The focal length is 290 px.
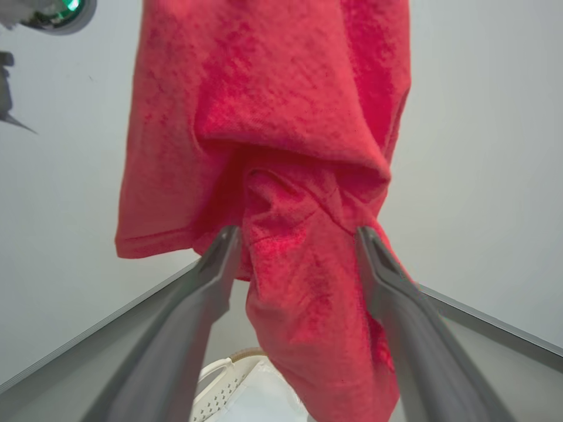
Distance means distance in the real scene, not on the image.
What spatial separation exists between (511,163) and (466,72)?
0.548 feet

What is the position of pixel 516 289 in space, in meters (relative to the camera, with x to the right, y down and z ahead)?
(0.453, 0.151, 0.534)

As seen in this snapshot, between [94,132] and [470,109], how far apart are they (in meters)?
0.609

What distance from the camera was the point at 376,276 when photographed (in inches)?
3.27

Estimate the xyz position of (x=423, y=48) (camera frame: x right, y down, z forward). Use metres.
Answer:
(0.240, -0.275, 0.473)

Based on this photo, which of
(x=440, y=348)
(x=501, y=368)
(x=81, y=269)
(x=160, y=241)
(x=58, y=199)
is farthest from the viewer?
(x=501, y=368)

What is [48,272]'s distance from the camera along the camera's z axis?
464 mm

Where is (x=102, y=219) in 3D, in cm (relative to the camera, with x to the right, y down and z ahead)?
(-31.1, 1.5, 50.1)

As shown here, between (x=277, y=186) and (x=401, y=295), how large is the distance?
57 millimetres

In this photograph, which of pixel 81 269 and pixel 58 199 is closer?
pixel 58 199

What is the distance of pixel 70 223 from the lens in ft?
1.520

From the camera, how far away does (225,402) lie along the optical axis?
1.477 feet

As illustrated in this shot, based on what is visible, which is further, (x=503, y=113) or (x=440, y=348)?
(x=503, y=113)

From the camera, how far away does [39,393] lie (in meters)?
0.526

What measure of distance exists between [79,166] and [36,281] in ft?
0.645

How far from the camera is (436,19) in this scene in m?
0.445

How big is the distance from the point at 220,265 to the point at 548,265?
638 mm

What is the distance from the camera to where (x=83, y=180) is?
45.6cm

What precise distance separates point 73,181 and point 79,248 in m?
0.121

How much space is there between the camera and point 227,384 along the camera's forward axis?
1.449ft

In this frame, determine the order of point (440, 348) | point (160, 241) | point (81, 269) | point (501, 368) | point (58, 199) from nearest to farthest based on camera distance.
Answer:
1. point (440, 348)
2. point (160, 241)
3. point (58, 199)
4. point (81, 269)
5. point (501, 368)

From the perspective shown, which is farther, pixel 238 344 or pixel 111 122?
pixel 238 344

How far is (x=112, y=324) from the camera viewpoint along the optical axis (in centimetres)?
65.5
